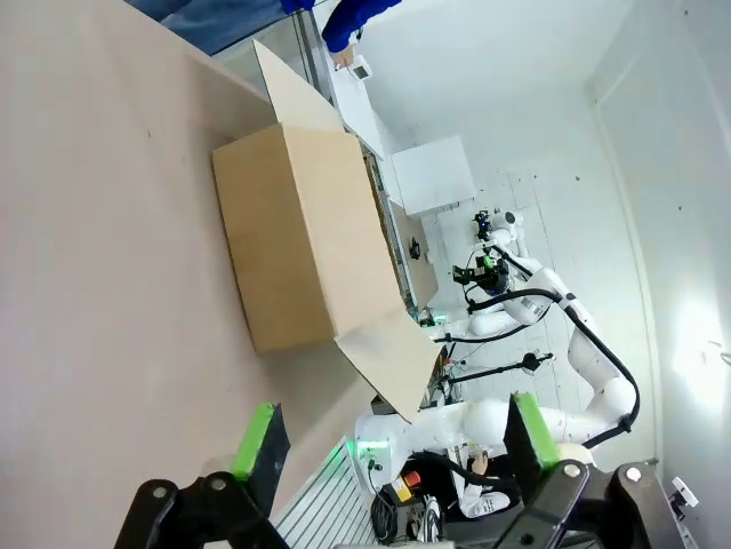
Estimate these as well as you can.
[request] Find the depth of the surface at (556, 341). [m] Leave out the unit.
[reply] 3.38
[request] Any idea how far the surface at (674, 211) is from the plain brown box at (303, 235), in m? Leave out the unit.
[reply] 2.89
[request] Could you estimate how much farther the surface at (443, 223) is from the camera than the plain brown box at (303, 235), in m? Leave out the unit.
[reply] 2.98
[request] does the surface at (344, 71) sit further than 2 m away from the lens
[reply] No.
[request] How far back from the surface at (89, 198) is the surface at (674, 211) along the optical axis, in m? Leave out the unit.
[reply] 1.99
